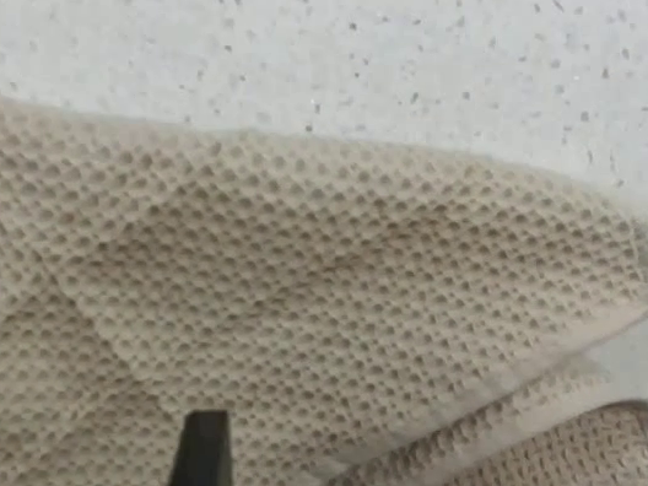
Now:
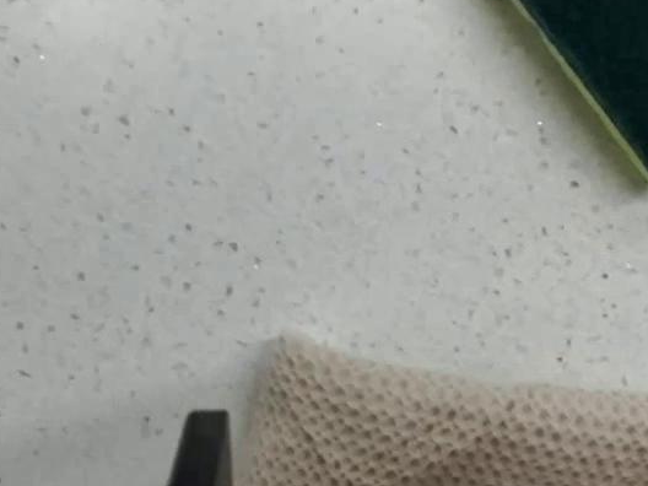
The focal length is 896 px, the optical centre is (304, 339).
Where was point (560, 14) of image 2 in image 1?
out of view
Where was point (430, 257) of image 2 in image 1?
[145, 6]
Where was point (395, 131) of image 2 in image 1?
out of view
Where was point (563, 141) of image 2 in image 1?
out of view
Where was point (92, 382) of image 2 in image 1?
out of view
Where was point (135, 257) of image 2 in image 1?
out of view
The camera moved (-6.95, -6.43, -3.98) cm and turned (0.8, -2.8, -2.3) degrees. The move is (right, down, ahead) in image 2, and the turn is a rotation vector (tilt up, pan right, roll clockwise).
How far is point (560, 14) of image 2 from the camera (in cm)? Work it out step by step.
In image 1: out of view, so can't triangulate
Depth by eye ≈ 26.4 cm
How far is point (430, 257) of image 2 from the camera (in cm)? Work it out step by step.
In image 1: (145, 6)
Lens distortion: small
Corrected for the turn = (145, 6) rotated by (-0.8, 2.8, 2.3) degrees = (204, 17)
Shift in y = 17 − 257 = -240 px
Pixels from centre = 17 − 339 = -322 px
Depth = (focal length × move down − pixels from centre × move ahead) ÷ shift = (896 × (-6.43) − (-322) × (-3.98)) ÷ (-240) = (-5761.28 − 1281.56) ÷ (-240) = -7042.84 ÷ (-240) = 29.3 cm
